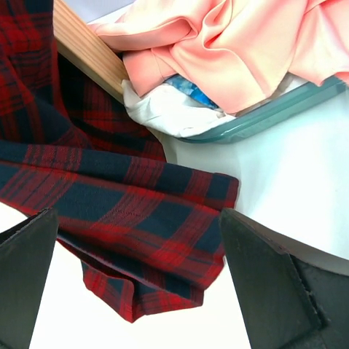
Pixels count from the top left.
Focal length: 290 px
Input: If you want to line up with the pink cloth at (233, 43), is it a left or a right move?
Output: Right
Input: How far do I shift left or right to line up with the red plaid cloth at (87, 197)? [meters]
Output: Left by 0.037m
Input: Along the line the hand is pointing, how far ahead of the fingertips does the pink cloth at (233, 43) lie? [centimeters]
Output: 21.7cm
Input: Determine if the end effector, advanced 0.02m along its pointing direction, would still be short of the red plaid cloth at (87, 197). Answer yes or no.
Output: Yes
